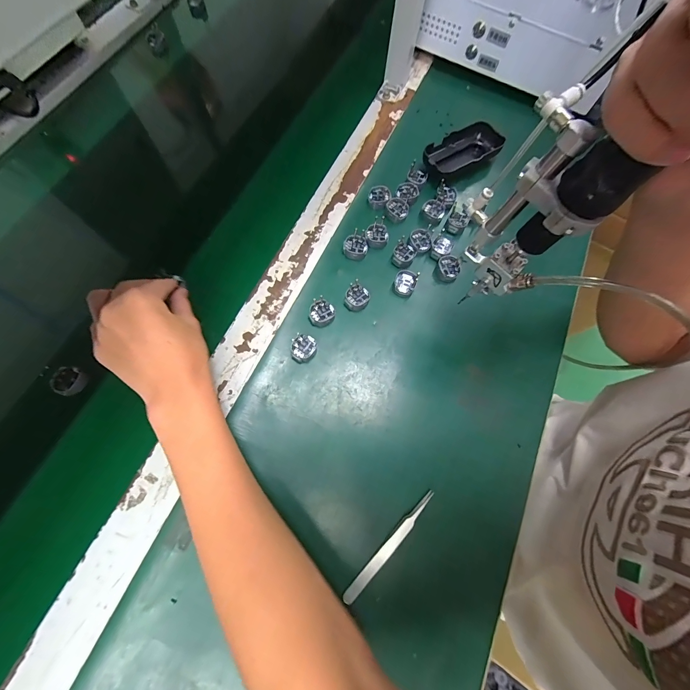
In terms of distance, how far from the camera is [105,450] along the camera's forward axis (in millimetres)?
391

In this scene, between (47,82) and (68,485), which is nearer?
(68,485)

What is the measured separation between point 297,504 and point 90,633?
0.19m

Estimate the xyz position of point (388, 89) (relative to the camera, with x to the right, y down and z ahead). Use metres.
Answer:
(0.066, -0.384, 0.464)

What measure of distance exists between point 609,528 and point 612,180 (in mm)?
270

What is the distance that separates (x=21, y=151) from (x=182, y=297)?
0.41m

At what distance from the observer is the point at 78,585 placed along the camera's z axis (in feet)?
0.84

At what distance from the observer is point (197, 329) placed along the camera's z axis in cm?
29.0

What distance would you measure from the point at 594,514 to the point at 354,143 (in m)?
0.51

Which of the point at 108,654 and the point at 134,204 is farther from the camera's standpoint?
the point at 134,204

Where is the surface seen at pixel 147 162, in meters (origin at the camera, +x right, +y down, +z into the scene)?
(-0.424, -0.391, 0.663)

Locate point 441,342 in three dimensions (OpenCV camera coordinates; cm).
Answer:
(10.6, -0.3, 34.0)

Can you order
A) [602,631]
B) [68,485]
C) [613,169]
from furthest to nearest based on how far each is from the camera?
[68,485]
[602,631]
[613,169]

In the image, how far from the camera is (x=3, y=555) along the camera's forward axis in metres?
0.29

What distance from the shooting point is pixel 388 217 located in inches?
15.20

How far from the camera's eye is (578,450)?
1.193ft

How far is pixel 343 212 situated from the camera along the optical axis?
0.39 meters

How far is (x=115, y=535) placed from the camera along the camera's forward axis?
271mm

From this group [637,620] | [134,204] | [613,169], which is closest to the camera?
[613,169]

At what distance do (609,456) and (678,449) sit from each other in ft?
0.32

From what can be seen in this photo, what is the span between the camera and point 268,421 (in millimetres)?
305

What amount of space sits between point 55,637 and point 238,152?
2.998 feet

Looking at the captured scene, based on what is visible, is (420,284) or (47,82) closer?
(420,284)
